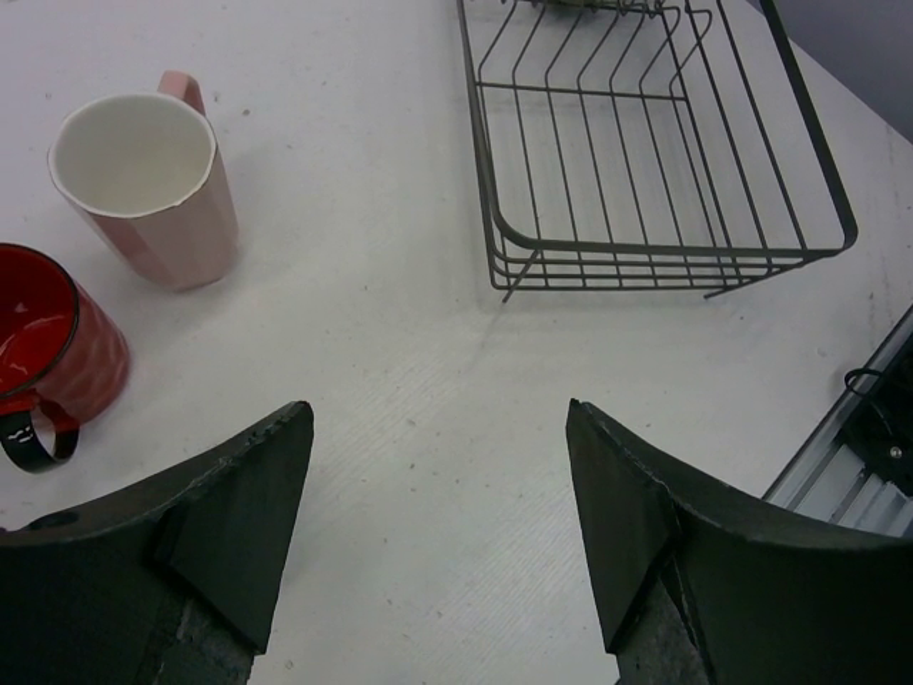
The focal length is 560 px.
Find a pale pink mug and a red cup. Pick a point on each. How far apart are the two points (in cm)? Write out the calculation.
Pale pink mug: at (134, 160), depth ≈ 32.2 cm
Red cup: at (64, 356), depth ≈ 28.0 cm
Difference in the image plane ≈ 11.4 cm
Depth difference = 32.2 − 28.0 = 4.2 cm
Distance = √(difference in the image plane² + depth difference²) = √(11.4² + 4.2²) = 12.1 cm
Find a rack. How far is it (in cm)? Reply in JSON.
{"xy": [638, 167], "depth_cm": 49.6}
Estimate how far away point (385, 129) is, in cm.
46.2
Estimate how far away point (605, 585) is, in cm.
10.9
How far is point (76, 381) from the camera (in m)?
0.300
